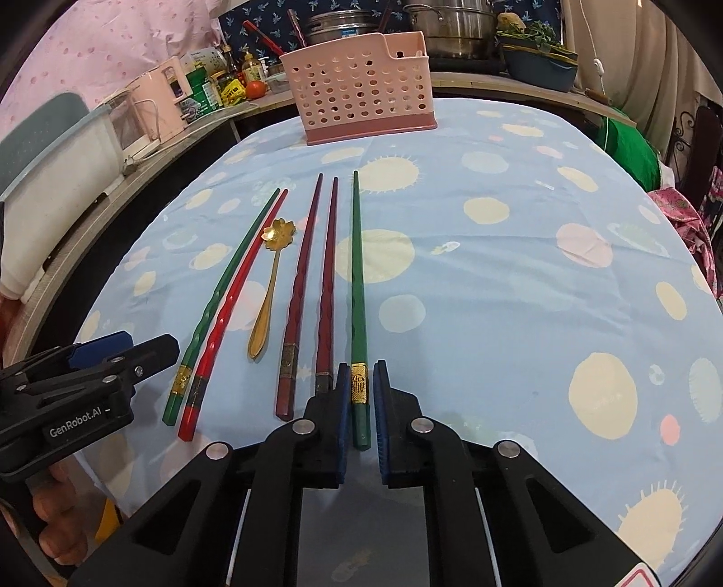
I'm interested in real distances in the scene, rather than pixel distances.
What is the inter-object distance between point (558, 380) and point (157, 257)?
36.5 cm

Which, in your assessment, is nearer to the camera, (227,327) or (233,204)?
(227,327)

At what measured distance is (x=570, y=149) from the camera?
24.6 cm

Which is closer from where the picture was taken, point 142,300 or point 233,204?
point 142,300

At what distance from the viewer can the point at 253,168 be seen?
1.111ft

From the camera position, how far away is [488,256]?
0.527 feet

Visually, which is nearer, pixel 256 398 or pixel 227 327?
pixel 256 398

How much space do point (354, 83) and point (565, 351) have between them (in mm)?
359

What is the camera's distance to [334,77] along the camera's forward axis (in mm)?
267

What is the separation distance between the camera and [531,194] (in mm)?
191

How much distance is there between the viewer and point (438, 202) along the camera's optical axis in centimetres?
20.3

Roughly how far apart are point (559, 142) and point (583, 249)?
23.6 centimetres

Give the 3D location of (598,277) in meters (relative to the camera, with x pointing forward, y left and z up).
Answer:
(0.132, -0.151, 0.017)

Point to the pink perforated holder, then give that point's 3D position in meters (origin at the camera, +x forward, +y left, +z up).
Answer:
(362, 90), at (0.280, 0.002, 0.270)

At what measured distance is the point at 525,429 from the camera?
0.322 ft

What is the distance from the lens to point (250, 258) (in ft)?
0.662

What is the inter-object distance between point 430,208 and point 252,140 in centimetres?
45.7

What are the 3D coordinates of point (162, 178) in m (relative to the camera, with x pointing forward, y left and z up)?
(0.497, 0.484, 0.302)
